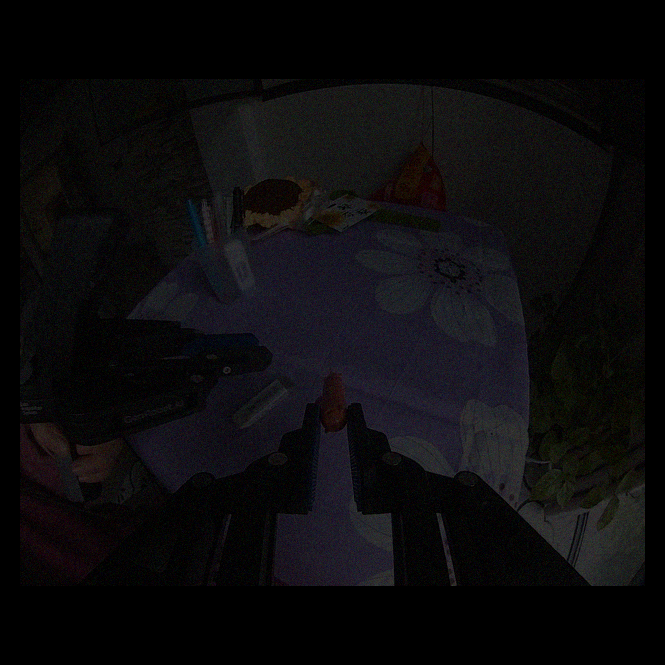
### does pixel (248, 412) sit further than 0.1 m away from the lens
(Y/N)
Y.

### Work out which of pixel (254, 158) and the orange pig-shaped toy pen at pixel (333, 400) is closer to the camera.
The orange pig-shaped toy pen at pixel (333, 400).

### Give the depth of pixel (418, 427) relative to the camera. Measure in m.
About 0.186 m.

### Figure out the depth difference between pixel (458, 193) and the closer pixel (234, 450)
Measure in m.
About 0.363 m.

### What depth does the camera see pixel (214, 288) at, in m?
About 0.301 m.

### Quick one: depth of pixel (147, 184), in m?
About 0.953 m.

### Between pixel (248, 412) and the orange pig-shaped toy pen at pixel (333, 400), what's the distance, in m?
About 0.115 m.

